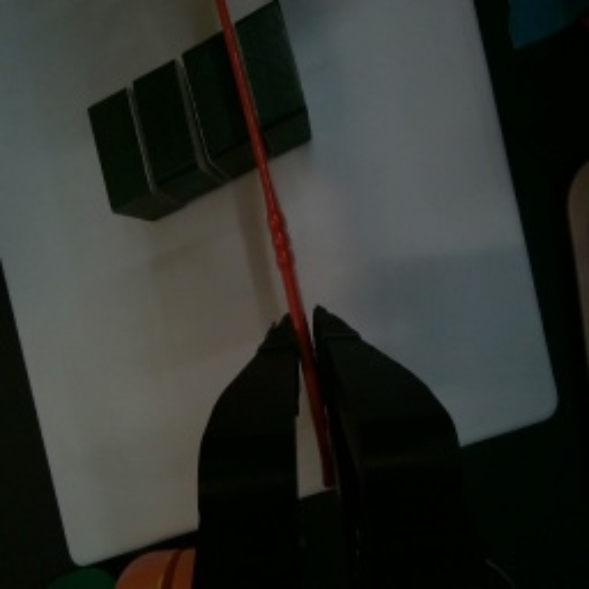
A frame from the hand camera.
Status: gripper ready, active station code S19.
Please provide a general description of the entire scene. The scene is dimly lit and viewed from above, with a pale, round-cornered board lying on a dark surface. A dark, segmented block rests on the board, while a slender red stick extends from between the black jaws of a gripper. Parts of orange, green and blue items are visible near the edges.
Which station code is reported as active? S19
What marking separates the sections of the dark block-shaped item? Thin, pale lines
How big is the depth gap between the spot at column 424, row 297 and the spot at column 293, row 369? 8.2 cm
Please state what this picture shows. A black gripper is positioned around a thin red stick above a pale board on which a dark green, segmented block rests.
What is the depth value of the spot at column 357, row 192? 18.2 cm
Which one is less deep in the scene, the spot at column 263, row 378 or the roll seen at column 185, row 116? The spot at column 263, row 378
